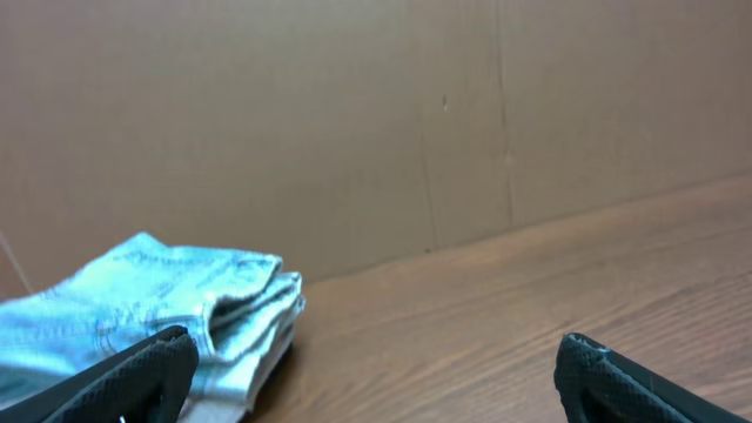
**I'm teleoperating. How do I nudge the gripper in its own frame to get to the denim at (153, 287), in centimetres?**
Move the gripper 23.6 cm left, 17.3 cm down and 25.1 cm forward.

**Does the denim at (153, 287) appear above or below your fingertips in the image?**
The denim at (153, 287) appears above the fingertips in the image.

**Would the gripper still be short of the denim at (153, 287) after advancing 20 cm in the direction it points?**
yes

